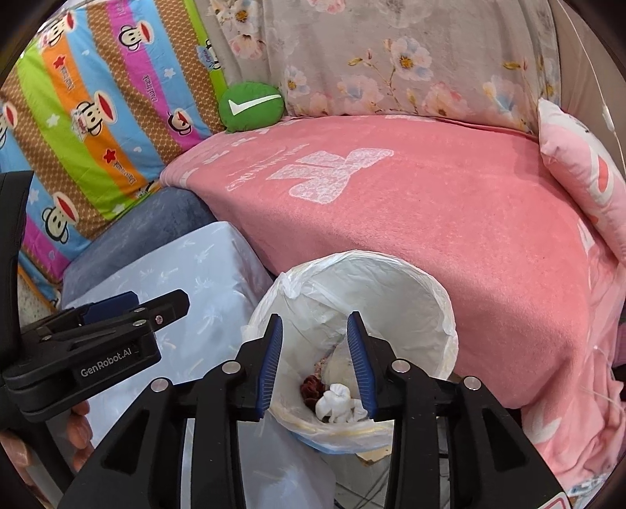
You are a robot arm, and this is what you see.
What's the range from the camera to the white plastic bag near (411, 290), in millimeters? About 316 millimeters from the camera.
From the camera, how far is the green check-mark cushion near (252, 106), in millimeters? The green check-mark cushion near (252, 106) sits about 1026 millimeters away.
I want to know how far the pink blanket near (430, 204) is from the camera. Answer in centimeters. Its depth is about 35.5 centimeters.
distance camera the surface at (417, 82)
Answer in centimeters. About 61.5 centimeters.
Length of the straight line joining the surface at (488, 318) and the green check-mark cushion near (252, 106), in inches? My estimate is 50.8 inches.
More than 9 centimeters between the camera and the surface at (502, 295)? Yes
